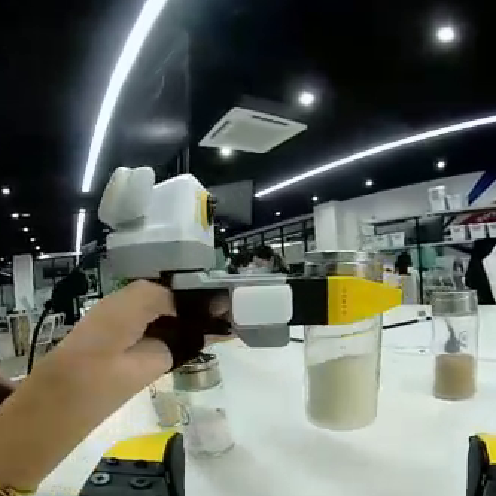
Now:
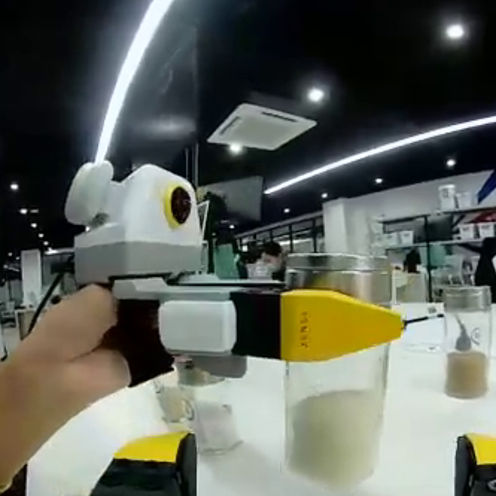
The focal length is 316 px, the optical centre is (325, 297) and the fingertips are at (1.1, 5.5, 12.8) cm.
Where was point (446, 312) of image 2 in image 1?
[434, 315]
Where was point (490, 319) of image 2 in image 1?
[478, 322]
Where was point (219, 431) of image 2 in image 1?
[213, 434]
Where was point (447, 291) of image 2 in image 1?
[436, 295]
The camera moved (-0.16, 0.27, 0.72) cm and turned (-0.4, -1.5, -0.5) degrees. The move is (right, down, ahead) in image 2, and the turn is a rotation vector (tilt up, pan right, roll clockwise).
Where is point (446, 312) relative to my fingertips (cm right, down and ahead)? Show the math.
In image 1: (434, 315)
Lens distortion: small
Corrected for the turn = (434, 315) rotated by (0.4, 1.5, 0.5) degrees = (443, 314)
Disparity in x = 443 − 446 = -3 px, too small to triangulate
Depth by eye ≈ 33.1 cm
Right of the camera ≈ 13.3 cm
Down from the camera ≈ 1.6 cm
From the fingertips = (right, down, depth) − fingertips = (13.3, 1.6, 33.1) − (1.1, 5.5, 12.8) = (12.2, -3.9, 20.3) cm
Is that point where the fingertips would close? no
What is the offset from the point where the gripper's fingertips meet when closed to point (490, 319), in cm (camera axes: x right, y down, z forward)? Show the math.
In image 1: (478, 322)
Lens distortion: too large to triangulate
Depth by eye ≈ 31.0 cm
Right of the camera ≈ 18.0 cm
Down from the camera ≈ 2.4 cm
From the fingertips = (right, down, depth) − fingertips = (18.0, 2.4, 31.0) − (1.1, 5.5, 12.8) = (16.9, -3.1, 18.2) cm
Is that point where the fingertips would close? no
